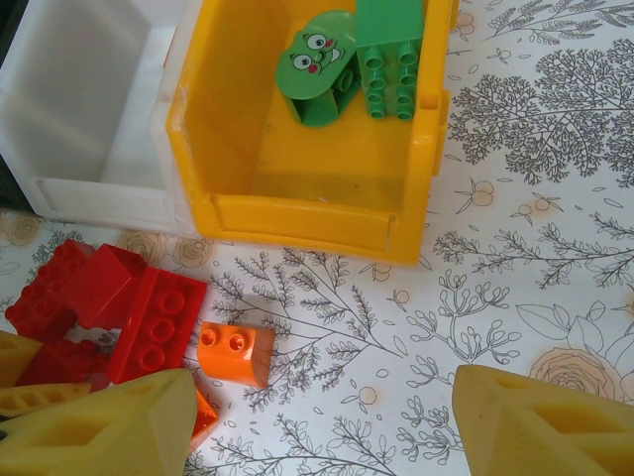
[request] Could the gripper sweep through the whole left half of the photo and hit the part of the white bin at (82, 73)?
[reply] yes
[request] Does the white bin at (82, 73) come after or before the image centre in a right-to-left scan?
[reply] after
